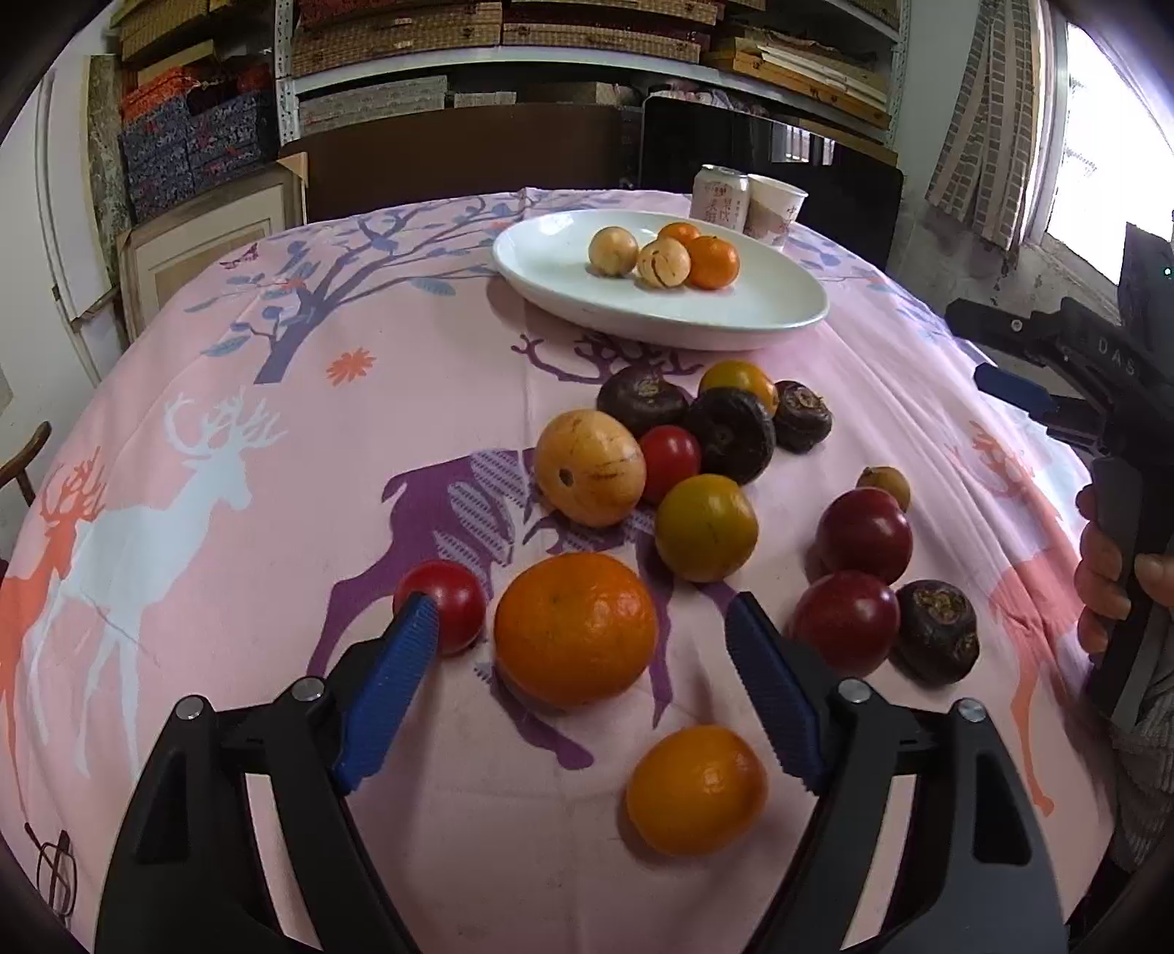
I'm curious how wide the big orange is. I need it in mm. 45
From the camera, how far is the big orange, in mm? 110
